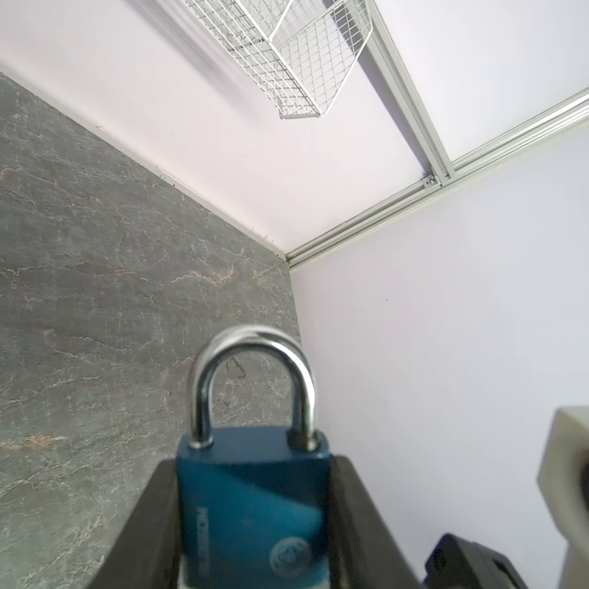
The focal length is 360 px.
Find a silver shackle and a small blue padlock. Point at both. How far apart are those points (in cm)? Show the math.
Silver shackle: at (248, 337), depth ≈ 8.4 cm
Small blue padlock: at (256, 477), depth ≈ 8.2 cm
Offset in the image plane ≈ 2.9 cm
Depth offset = 8.4 − 8.2 = 0.2 cm
Distance = √(offset in the image plane² + depth offset²) = √(2.9² + 0.2²) = 2.9 cm
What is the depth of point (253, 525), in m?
0.08
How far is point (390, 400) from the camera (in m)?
0.70
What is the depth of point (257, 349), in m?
0.08
